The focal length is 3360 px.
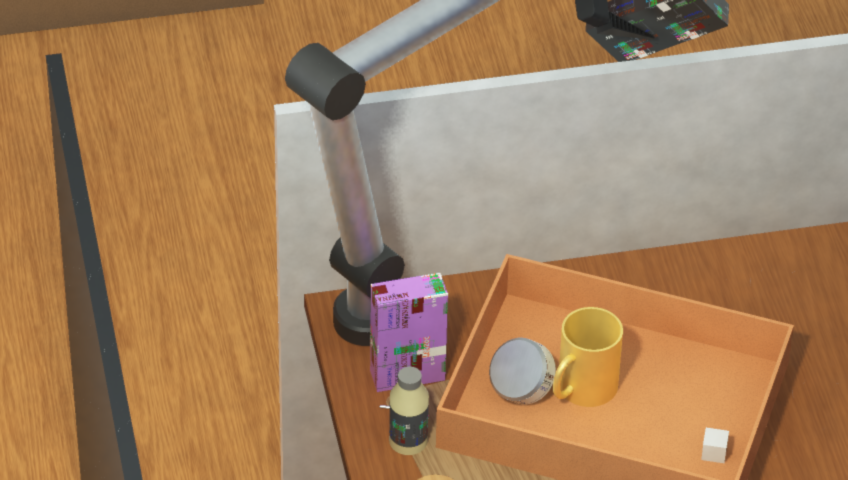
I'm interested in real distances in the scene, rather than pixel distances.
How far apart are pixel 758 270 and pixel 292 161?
660 millimetres

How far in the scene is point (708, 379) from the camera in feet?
14.737

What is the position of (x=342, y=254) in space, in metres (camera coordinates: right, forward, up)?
(-0.108, 4.457, -0.019)

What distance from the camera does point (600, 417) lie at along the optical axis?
4440 millimetres

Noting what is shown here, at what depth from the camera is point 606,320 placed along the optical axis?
443.9 centimetres

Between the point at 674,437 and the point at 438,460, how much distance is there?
0.313 metres

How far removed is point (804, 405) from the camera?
4.466m

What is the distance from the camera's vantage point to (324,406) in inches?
196.44

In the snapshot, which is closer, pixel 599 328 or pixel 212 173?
pixel 599 328

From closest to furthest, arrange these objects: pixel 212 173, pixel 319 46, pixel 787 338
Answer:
pixel 319 46
pixel 787 338
pixel 212 173

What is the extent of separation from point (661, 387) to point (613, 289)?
15.0cm

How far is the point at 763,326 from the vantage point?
4479 millimetres

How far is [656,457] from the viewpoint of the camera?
14.410 feet

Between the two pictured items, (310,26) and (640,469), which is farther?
(310,26)

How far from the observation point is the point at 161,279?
5.664m

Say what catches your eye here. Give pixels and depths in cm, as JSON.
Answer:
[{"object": "bottle", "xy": [408, 413], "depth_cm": 433.4}, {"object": "box", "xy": [408, 329], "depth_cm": 439.8}]

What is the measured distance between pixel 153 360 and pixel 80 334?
1274 mm

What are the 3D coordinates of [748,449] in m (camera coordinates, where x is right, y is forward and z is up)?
(0.416, 4.309, -0.268)
